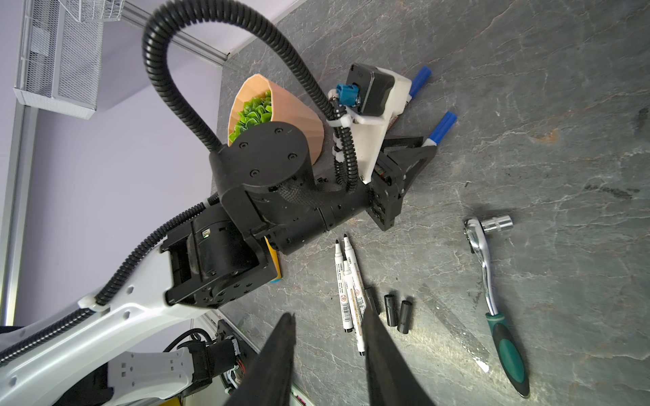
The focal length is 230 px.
Does moving the blue cap located at (x=450, y=117) rightward, as the camera sees it, eat into the gap between it and the ribbed black conduit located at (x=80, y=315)? -> no
If grasping right here misses the ribbed black conduit, should the retry be further to the left or right in the camera view? -> left
Someone who gets it right says the blue cap located at (x=450, y=117) is on which side of the gripper in the camera view, left or right? -> right
